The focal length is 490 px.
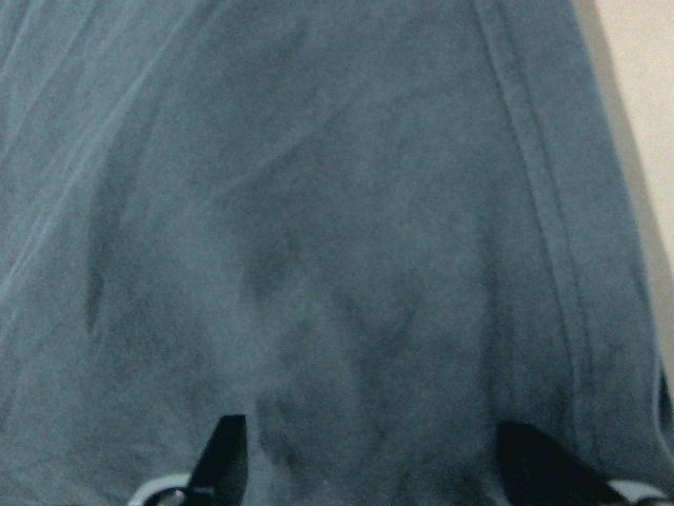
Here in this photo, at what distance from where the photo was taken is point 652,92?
0.116m

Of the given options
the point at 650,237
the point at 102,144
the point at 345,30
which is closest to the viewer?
the point at 650,237

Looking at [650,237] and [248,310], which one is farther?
[248,310]

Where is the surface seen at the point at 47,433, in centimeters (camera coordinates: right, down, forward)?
(-10.2, 6.4, 17.1)

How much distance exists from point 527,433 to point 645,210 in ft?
0.208

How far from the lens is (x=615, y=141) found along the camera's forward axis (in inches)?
4.73

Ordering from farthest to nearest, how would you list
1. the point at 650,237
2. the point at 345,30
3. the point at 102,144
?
the point at 102,144, the point at 345,30, the point at 650,237

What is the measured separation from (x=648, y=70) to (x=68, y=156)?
0.590 ft

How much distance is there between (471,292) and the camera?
0.434 ft

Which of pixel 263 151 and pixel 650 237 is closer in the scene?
pixel 650 237

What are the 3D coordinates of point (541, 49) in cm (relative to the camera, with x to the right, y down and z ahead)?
(5.2, -5.2, 12.5)

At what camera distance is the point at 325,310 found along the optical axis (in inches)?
5.60

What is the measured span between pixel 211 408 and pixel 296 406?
30 mm

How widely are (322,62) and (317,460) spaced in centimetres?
11.8

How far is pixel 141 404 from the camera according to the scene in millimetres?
162

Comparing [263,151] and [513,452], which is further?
[263,151]

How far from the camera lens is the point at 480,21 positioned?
0.428ft

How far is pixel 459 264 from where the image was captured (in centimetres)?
13.3

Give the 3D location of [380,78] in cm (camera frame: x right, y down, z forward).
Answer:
(1.2, -4.9, 13.9)

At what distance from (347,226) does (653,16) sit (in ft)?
0.301

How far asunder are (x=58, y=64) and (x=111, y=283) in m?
0.082

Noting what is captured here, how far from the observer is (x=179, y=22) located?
15.2 centimetres

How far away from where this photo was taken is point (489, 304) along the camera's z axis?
5.18 inches
